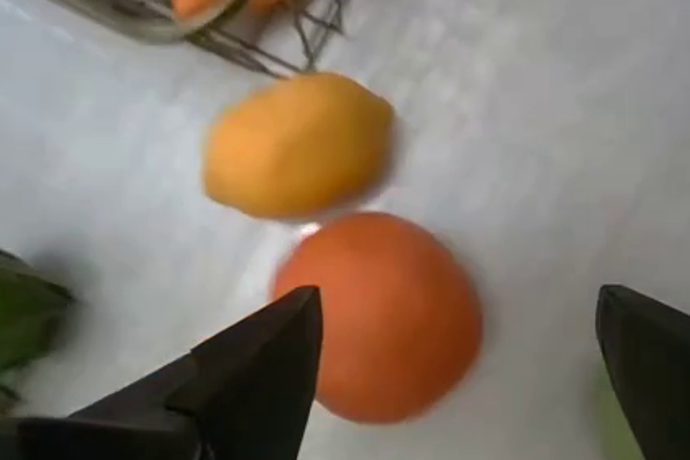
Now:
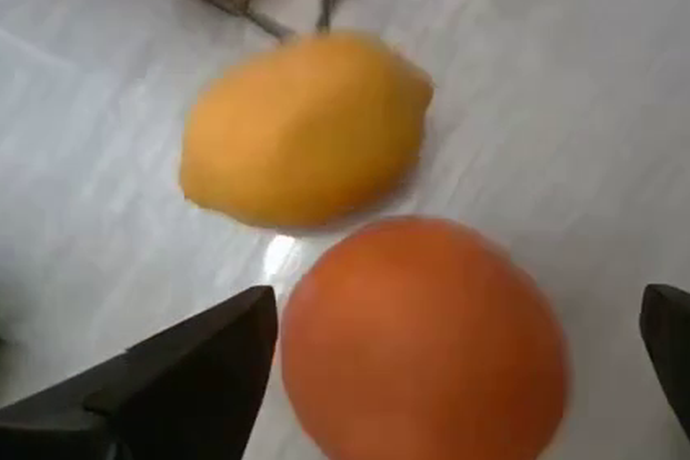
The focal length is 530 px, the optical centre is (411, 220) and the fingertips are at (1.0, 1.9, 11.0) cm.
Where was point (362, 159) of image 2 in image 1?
[335, 169]
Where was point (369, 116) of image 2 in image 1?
[339, 138]
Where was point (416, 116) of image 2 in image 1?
[381, 135]
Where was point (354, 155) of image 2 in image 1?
[328, 167]
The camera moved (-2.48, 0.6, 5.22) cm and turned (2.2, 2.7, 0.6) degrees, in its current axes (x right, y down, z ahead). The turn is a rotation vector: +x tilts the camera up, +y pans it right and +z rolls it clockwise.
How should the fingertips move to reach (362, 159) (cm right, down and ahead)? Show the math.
Same point in image 1: (335, 169)
Lens distortion: small
With the camera's turn undone = (335, 169) rotated by (-2.2, -2.7, -0.6) degrees = (309, 190)
Parallax in x = 309 - 362 = -53 px
Pixels from centre = 309 - 411 = -102 px
Depth = (focal length × move right - pixels from centre × move ahead) / parallax = (530 × (-2.48) - (-102) × 5.22) / (-53) = (-1314.4 - (-532.44)) / (-53) = -781.96 / (-53) = 14.8 cm
Right of the camera = (x - centre x) × depth / focal length = (362 - 411) × 14.8 / 530 = -1.4 cm
Down from the camera = (y - centre y) × depth / focal length = (159 - 220) × 14.8 / 530 = -1.7 cm
From the fingertips = (right, down, depth) - fingertips = (-1.4, -1.7, 14.8) - (1.0, 1.9, 11.0) = (-2.4, -3.6, 3.8) cm
Between the fingers? no
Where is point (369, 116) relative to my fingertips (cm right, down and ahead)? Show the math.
Same point in image 1: (339, 138)
Lens distortion: small
With the camera's turn undone = (339, 138) rotated by (-2.2, -2.7, -0.6) degrees = (313, 159)
Parallax in x = 313 - 369 = -56 px
Pixels from centre = 313 - 411 = -98 px
Depth = (focal length × move right - pixels from centre × move ahead) / parallax = (530 × (-2.48) - (-98) × 5.22) / (-56) = (-1314.4 - (-511.56)) / (-56) = -802.84 / (-56) = 14.3 cm
Right of the camera = (x - centre x) × depth / focal length = (369 - 411) × 14.3 / 530 = -1.1 cm
Down from the camera = (y - centre y) × depth / focal length = (116 - 220) × 14.3 / 530 = -2.8 cm
From the fingertips = (right, down, depth) - fingertips = (-1.1, -2.8, 14.3) - (1.0, 1.9, 11.0) = (-2.1, -4.7, 3.3) cm
Between the fingers? no
